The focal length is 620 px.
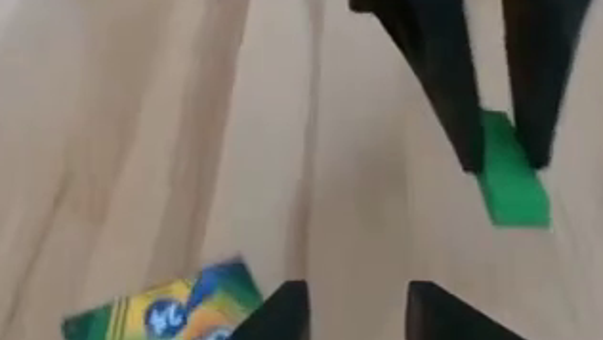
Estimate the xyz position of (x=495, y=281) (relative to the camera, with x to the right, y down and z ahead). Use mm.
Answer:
(85, 49, 272)

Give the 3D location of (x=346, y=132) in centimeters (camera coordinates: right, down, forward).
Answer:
(2.3, -1.9, 32.5)

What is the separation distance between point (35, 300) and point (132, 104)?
0.392 ft

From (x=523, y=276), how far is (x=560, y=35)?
123 millimetres

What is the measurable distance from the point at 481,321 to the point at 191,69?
287mm

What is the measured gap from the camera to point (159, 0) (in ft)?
1.278

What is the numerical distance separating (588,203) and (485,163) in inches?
5.39

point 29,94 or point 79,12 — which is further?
point 79,12

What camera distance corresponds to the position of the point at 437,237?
0.285 metres

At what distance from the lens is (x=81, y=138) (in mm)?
312

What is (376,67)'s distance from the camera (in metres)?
0.359

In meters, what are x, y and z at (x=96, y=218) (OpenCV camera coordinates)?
(-0.094, 0.022, 0.281)

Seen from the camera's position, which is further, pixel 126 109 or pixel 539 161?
pixel 126 109

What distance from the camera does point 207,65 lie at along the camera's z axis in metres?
0.352

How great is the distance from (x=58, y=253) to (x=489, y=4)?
0.302 m

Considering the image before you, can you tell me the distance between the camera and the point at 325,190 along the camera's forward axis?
300mm

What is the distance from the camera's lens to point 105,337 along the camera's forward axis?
0.712 feet

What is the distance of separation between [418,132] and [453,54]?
13.8 centimetres

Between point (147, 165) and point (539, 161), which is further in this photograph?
point (147, 165)

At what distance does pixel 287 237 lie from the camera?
0.920 ft

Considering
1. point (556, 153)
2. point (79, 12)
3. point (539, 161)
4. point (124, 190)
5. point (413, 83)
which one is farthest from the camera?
point (79, 12)

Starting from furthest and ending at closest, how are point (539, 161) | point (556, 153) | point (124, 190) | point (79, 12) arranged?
point (79, 12) > point (556, 153) > point (124, 190) > point (539, 161)

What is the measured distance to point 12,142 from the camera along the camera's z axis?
0.308 meters
